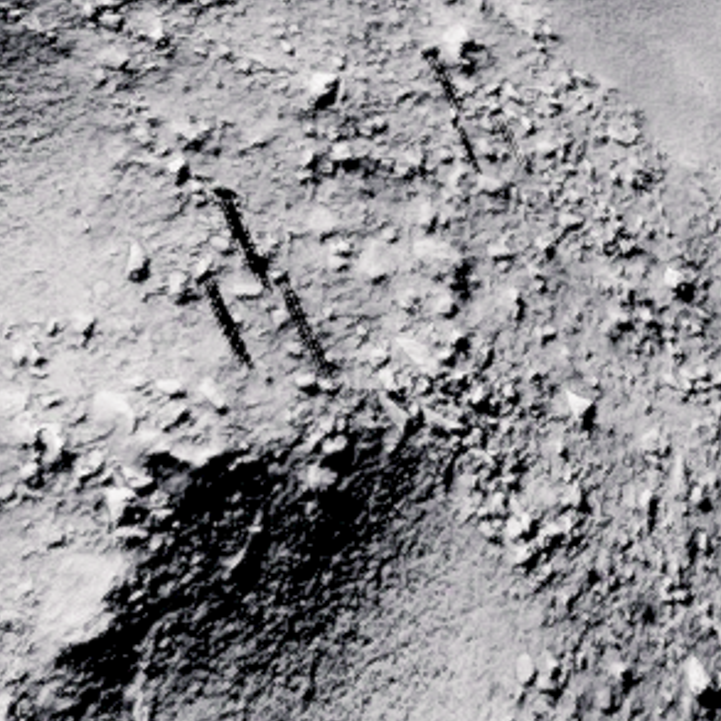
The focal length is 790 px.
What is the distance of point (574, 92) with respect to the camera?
2325mm

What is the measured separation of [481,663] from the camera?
4.62ft

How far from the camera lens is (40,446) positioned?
43.7 inches

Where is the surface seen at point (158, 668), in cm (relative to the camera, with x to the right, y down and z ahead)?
(-28, 40, 111)

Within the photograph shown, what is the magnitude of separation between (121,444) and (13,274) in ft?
1.02

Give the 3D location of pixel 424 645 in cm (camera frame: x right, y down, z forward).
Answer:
(9, 43, 136)

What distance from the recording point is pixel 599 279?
2010 millimetres

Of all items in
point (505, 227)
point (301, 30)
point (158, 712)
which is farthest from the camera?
point (505, 227)

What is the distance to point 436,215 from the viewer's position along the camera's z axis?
5.81 ft

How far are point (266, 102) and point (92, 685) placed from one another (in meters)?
1.12

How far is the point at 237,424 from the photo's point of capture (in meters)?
1.30

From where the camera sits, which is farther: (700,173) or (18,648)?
(700,173)

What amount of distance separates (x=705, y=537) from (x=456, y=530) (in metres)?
0.66

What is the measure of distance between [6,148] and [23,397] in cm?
44

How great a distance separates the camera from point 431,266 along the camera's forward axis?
1.70 m

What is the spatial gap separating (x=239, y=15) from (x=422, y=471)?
1052mm

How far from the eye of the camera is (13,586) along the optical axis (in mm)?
1036

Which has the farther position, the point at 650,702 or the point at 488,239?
the point at 488,239

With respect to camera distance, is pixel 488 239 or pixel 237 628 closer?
pixel 237 628

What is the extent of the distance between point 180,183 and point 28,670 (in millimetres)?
813

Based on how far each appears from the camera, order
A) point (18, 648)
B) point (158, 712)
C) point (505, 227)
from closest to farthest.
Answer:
point (18, 648) < point (158, 712) < point (505, 227)

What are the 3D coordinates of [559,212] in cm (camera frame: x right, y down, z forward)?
(49, -39, 203)

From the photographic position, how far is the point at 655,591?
1.70 m
